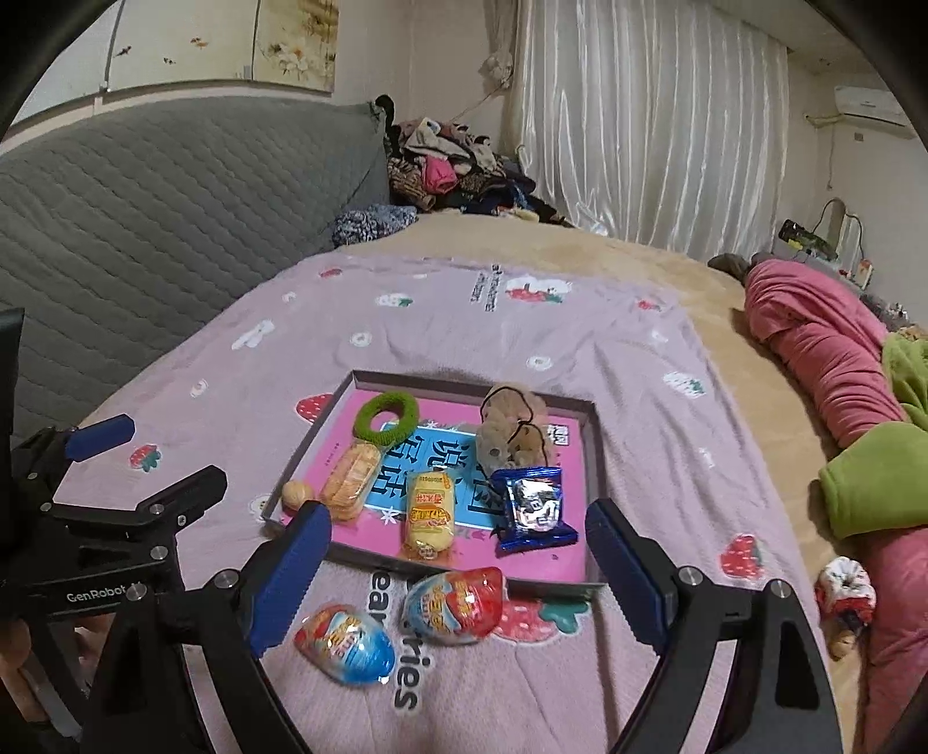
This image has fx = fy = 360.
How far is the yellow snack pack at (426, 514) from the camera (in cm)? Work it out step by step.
Real size ≈ 4.0 cm
Edges: (406, 514), (453, 515)
Size in pixels = √((453 − 406)² + (515 − 514)²) = 47 px
Distance from the camera = focal length × real size / size in pixels = 360 × 4.0 / 47 = 30.6 cm
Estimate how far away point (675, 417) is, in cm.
42.0
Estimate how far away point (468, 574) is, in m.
0.235
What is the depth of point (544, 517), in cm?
29.2
